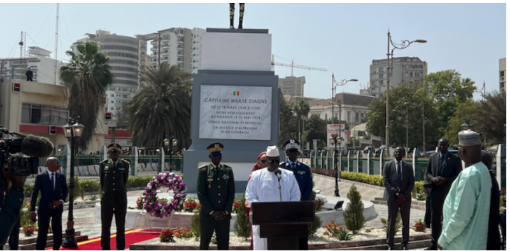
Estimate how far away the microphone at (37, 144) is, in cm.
504.7
